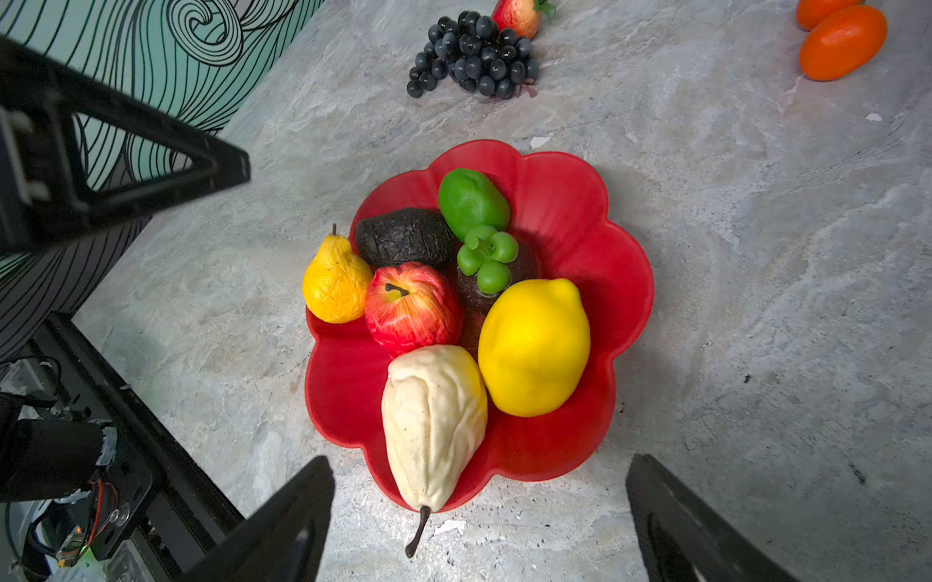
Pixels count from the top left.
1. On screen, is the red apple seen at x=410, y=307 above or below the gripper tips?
Above.
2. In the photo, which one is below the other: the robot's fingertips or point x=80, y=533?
Point x=80, y=533.
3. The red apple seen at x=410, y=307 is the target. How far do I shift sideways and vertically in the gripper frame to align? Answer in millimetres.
Left by 42 millimetres, then down by 20 millimetres.
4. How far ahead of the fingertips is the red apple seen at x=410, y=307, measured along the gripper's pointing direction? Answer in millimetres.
124 millimetres.
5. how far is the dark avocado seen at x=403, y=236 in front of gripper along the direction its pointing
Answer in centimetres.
18.4 centimetres.
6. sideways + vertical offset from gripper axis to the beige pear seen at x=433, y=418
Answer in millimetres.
Left by 23 millimetres, then down by 51 millimetres.
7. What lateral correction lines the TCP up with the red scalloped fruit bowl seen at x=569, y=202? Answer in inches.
Right by 2.8 inches.
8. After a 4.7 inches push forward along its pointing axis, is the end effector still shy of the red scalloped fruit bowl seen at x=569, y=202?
Yes.
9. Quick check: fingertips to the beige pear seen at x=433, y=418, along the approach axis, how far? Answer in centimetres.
6.6 centimetres.
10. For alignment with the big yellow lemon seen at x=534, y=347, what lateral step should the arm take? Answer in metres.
Right by 0.032 metres.
